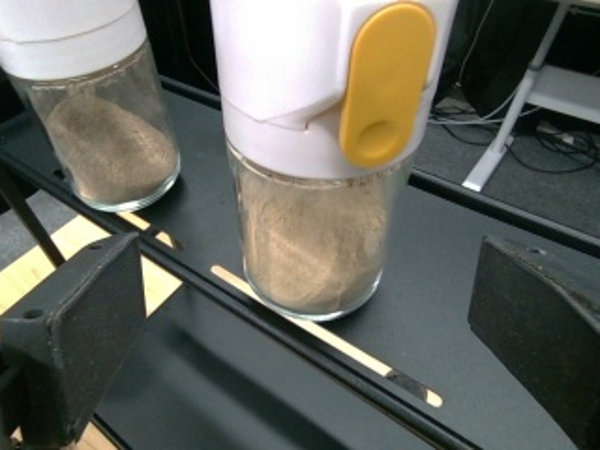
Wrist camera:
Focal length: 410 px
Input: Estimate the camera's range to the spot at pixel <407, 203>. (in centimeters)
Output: 20.8 cm
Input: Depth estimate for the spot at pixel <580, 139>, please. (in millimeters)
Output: 1797 mm
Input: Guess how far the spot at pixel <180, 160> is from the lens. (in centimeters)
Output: 23.0 cm
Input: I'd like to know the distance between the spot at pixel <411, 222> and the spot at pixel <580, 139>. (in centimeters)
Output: 198.8 cm
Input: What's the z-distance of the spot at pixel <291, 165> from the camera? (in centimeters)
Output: 10.4 cm
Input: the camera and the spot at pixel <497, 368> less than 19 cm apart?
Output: yep
